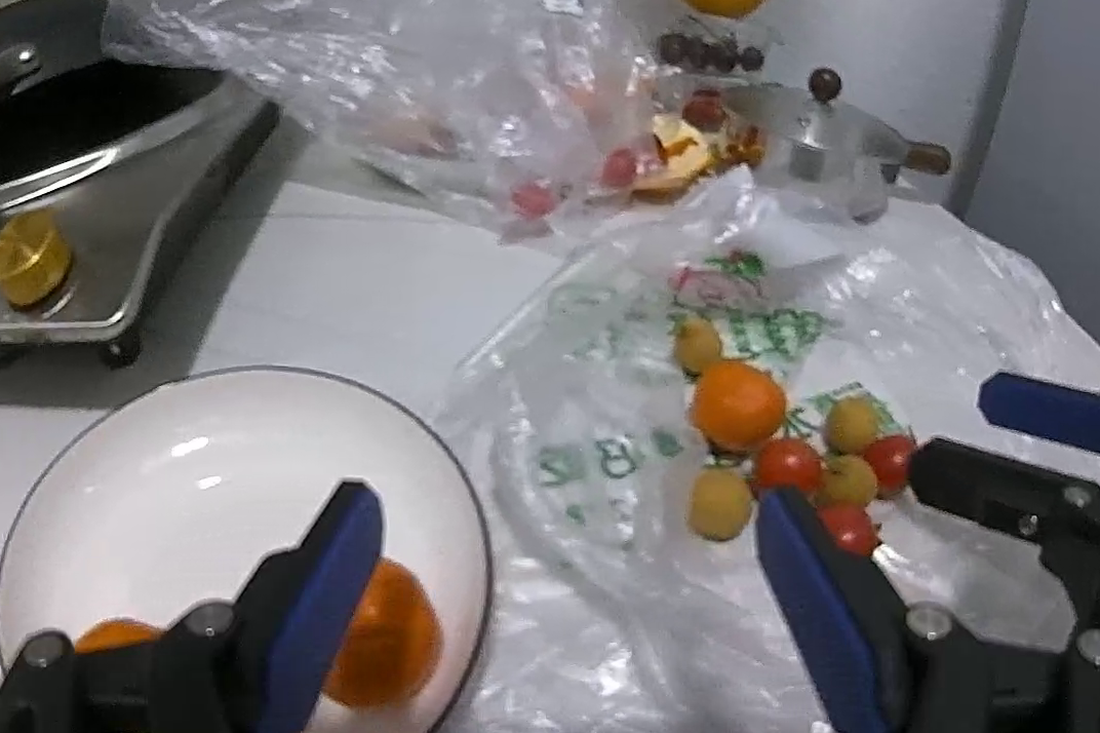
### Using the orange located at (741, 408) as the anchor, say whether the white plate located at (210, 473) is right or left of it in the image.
left

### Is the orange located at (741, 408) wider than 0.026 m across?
yes

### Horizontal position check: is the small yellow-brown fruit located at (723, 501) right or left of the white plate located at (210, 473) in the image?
right

